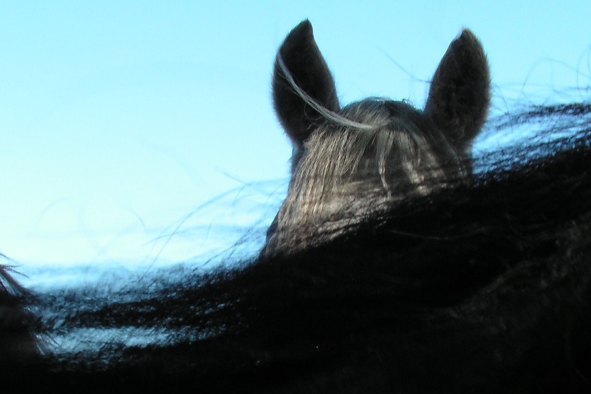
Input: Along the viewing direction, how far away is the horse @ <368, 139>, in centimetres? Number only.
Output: 122.5
